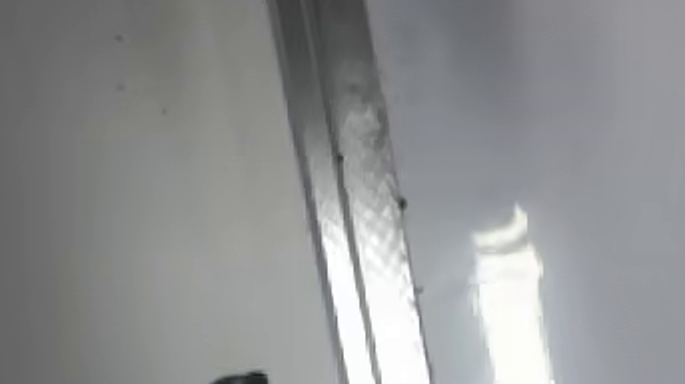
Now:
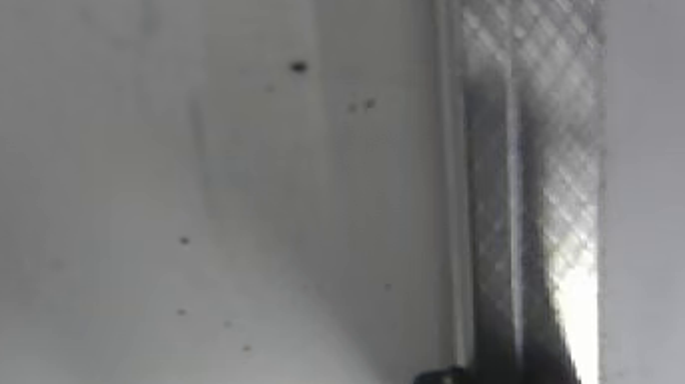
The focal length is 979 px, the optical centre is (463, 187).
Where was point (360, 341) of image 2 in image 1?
[234, 85]
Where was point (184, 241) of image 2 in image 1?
[125, 23]
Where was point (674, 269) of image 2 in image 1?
[422, 32]
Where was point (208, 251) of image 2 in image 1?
[139, 28]
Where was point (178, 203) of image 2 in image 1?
out of view
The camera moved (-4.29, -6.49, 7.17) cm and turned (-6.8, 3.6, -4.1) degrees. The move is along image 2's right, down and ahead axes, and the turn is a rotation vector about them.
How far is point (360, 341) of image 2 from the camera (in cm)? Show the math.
Match in image 1: (234, 85)
Lens distortion: small
Corrected for the turn = (234, 85) rotated by (6.8, -3.6, 4.1) degrees = (175, -56)
Parallax in y = -56 - 341 = -397 px
Pixels from centre = -56 - 187 = -243 px
Depth = (focal length × move down - pixels from centre × move ahead) / parallax = (979 × (-6.49) - (-243) × 7.17) / (-397) = (-6353.71 - (-1742.31)) / (-397) = -4611.4 / (-397) = 11.6 cm
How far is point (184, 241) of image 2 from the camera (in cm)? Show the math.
Match in image 1: (125, 23)
Lens distortion: small
Corrected for the turn = (125, 23) rotated by (6.8, -3.6, 4.1) degrees = (61, -133)
Parallax in y = -133 - 241 = -374 px
Pixels from centre = -133 - 187 = -320 px
Depth = (focal length × move down - pixels from centre × move ahead) / parallax = (979 × (-6.49) - (-320) × 7.17) / (-374) = (-6353.71 - (-2294.4)) / (-374) = -4059.31 / (-374) = 10.9 cm
